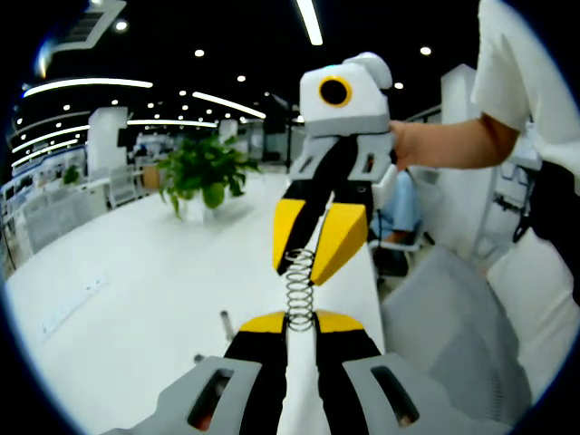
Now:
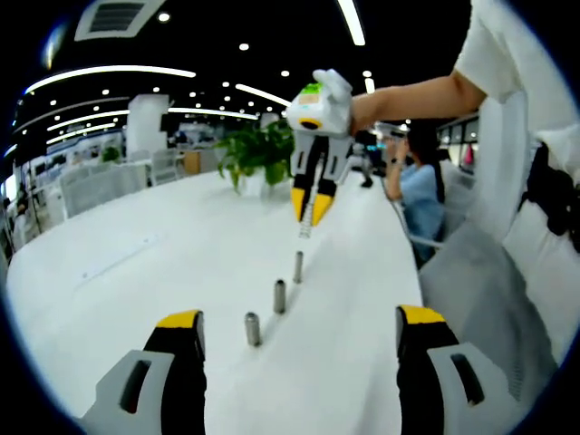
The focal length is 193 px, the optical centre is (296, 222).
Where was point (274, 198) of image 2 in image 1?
[219, 220]
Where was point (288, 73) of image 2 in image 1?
[244, 78]
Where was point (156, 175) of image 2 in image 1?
[115, 195]
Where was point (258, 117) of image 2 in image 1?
[217, 124]
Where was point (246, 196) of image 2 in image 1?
[190, 221]
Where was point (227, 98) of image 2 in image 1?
[184, 107]
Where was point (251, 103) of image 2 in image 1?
[209, 111]
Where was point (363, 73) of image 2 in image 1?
hidden
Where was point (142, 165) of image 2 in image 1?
[101, 185]
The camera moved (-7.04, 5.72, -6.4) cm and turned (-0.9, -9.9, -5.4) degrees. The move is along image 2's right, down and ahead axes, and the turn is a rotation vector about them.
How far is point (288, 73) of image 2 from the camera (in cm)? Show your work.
In image 1: (244, 78)
Lens distortion: too large to triangulate
Depth by eye ~ 363.0 cm
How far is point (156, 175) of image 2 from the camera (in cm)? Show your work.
In image 1: (115, 195)
Lens distortion: too large to triangulate
Depth by eye ~ 228.2 cm
